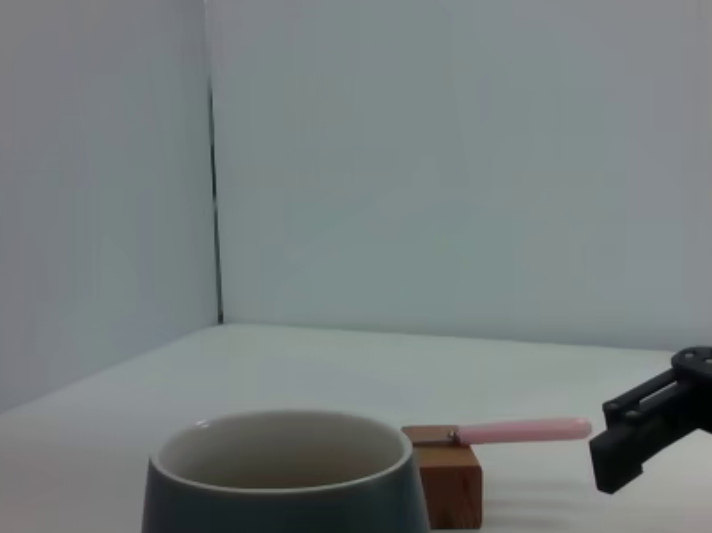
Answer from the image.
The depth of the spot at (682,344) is 81 cm.
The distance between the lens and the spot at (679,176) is 79 cm.
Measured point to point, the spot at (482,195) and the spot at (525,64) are 10 cm apart.
